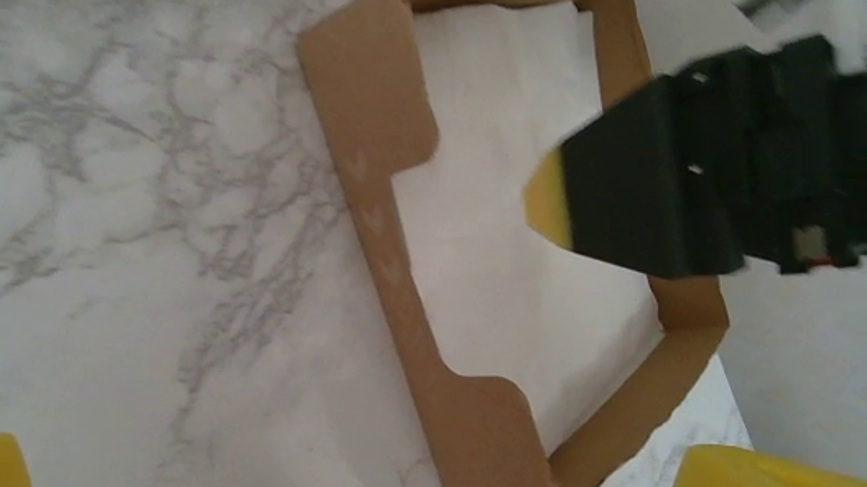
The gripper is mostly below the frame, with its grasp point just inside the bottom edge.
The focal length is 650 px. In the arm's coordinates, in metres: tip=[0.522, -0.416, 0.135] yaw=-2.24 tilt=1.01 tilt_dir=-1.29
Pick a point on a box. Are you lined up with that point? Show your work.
Box: at (359, 56)
Spot straight below the gripper: (75, 450)
Gap right in the picture ≈ 0.071 m
Gap up in the picture ≈ 0.135 m
Picture right, in the arm's axes = (cos(yaw), sin(yaw)) = (cos(-2.24), sin(-2.24)) = (-0.620, -0.784)
Picture up, in the arm's axes = (-sin(yaw), cos(yaw)) = (0.784, -0.620)
Move = gap right * picture right + gap up * picture up = 0.071 * (-0.620, -0.784) + 0.135 * (0.784, -0.620) = (0.062, -0.139) m
New position = tip + move = (0.522, -0.416) + (0.062, -0.139) = (0.584, -0.555) m
Length of the move = sqrt(0.062^2 + (-0.139)^2) = 0.152 m
Lined up (within 0.02 m)? 0.152 >= 0.02, so no
